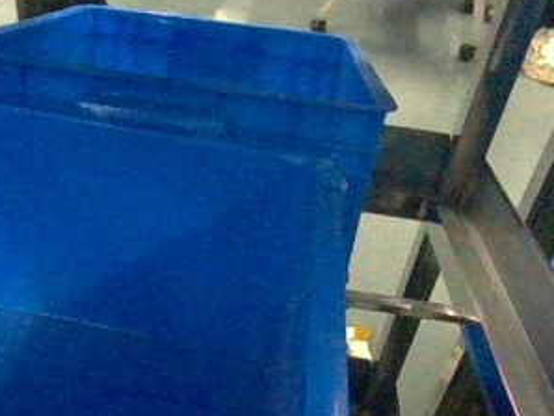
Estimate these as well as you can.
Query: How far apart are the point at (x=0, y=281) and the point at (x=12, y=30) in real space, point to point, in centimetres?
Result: About 23.6 cm.
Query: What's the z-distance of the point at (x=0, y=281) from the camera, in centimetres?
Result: 53.2 cm, roughly.
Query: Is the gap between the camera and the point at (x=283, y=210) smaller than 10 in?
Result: no
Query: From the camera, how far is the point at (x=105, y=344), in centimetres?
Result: Maybe 52.0 cm.
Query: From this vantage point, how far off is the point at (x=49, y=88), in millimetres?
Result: Depth: 518 mm.
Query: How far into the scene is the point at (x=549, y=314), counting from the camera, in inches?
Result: 25.3 in.
